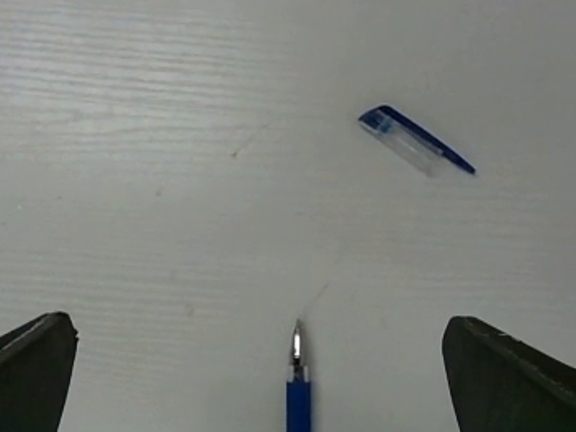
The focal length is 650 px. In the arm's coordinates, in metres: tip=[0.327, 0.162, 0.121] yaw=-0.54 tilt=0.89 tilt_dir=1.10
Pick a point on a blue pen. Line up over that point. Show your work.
Blue pen: pixel (298, 423)
Going straight down, the gripper lands at: (281, 298)
Gap right in the picture ≈ 0.007 m
Gap up in the picture ≈ -0.049 m
Picture right, in the arm's axes = (cos(yaw), sin(yaw)) = (cos(-0.54), sin(-0.54)) = (0.858, -0.514)
Picture up, in the arm's axes = (-sin(yaw), cos(yaw)) = (0.514, 0.858)
Move = gap right × picture right + gap up × picture up = 0.007 × (0.858, -0.514) + (-0.049) × (0.514, 0.858) = (-0.019, -0.046) m
New position = tip + move = (0.327, 0.162) + (-0.019, -0.046) = (0.308, 0.116) m
Length of the move = √((-0.019)² + (-0.046)²) = 0.050 m
Lined up to begin with (within 0.02 m)? 0.050 ≥ 0.02, so no
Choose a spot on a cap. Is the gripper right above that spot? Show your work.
Cap: pixel (416, 141)
Going straight down, the gripper lands at: (281, 298)
Gap right in the picture ≈ 0.055 m
Gap up in the picture ≈ 0.063 m
Picture right, in the arm's axes = (cos(yaw), sin(yaw)) = (cos(-0.54), sin(-0.54)) = (0.858, -0.514)
Picture up, in the arm's axes = (-sin(yaw), cos(yaw)) = (0.514, 0.858)
Move = gap right × picture right + gap up × picture up = 0.055 × (0.858, -0.514) + 0.063 × (0.514, 0.858) = (0.080, 0.026) m
New position = tip + move = (0.327, 0.162) + (0.080, 0.026) = (0.407, 0.188) m
Length of the move = √(0.080² + 0.026²) = 0.084 m
Lined up (within 0.02 m)? 0.084 ≥ 0.02, so no
